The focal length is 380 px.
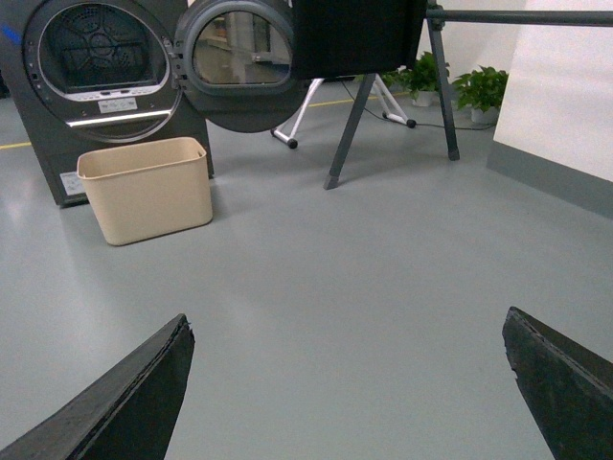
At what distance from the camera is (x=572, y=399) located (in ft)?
0.251

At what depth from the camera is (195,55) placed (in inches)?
50.54

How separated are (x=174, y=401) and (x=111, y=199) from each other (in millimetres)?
1124

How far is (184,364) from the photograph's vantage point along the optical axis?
94mm

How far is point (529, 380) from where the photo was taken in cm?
8.8

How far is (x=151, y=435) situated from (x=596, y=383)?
0.089 meters

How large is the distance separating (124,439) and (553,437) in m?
0.089

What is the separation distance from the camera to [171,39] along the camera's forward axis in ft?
4.054

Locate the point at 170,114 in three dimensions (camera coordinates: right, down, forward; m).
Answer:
(-0.482, -0.427, 1.348)

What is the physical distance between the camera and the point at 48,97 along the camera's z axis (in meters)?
1.183

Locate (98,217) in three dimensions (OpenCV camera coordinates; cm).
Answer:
(-61.1, -5.2, 111.0)

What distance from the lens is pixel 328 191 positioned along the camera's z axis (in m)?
1.474

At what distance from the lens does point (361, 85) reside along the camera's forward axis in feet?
4.602

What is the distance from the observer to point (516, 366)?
0.306 ft

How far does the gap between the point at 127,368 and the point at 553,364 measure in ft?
0.292

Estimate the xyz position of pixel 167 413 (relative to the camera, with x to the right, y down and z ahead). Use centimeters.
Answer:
(-3.2, 4.0, 8.6)

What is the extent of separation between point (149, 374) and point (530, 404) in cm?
8.6
